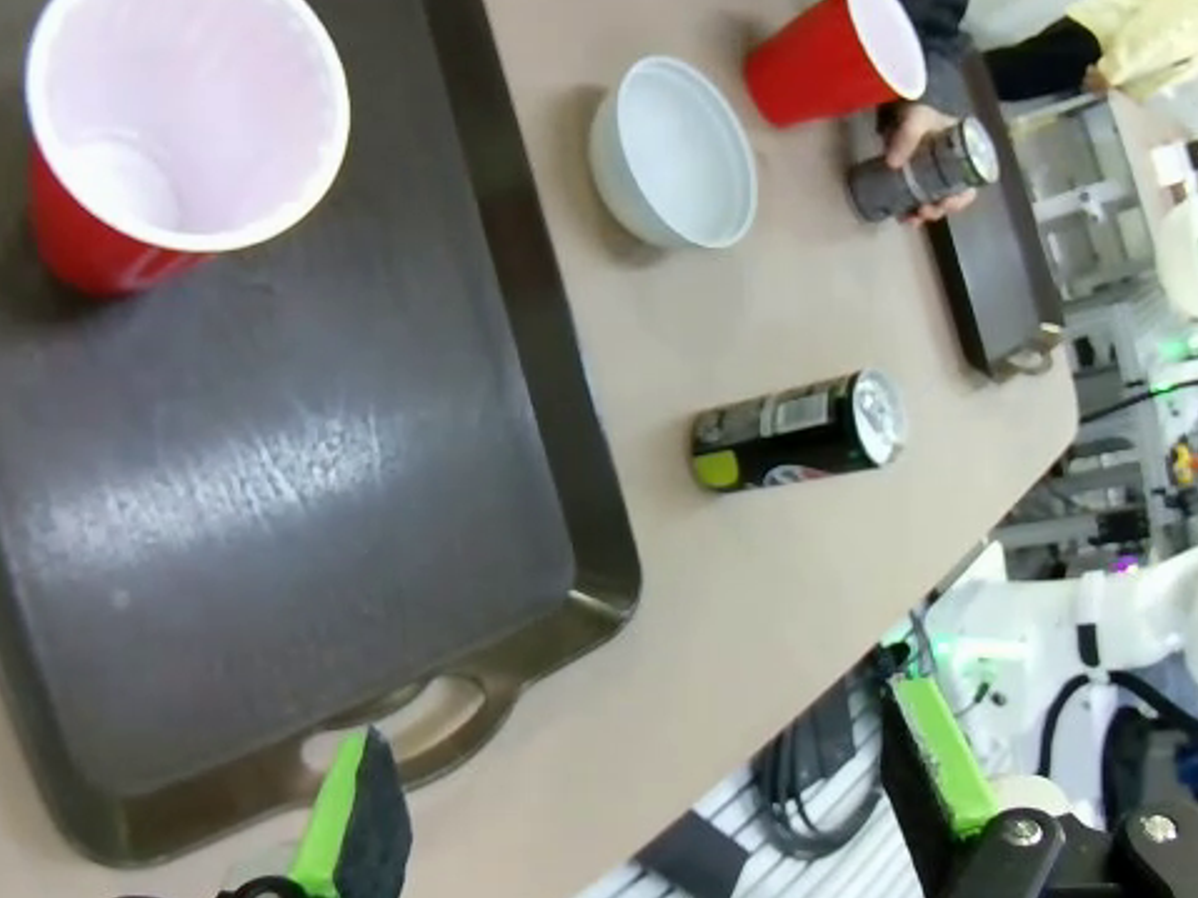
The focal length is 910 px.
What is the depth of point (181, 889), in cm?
28.7
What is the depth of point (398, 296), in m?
0.423
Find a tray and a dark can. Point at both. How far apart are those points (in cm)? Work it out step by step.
Tray: pixel (266, 494), depth ≈ 35.8 cm
Dark can: pixel (834, 426), depth ≈ 43.6 cm
Gap across the image ≈ 25.6 cm
Depth gap = 43.6 - 35.8 = 7.8 cm
Distance = √(gap across the image² + depth gap²) = √(25.6² + 7.8²) = 26.8 cm
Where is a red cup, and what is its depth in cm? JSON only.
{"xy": [851, 56], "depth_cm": 56.0}
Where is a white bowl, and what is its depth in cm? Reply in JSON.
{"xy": [674, 156], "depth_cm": 56.0}
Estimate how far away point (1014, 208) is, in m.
0.936
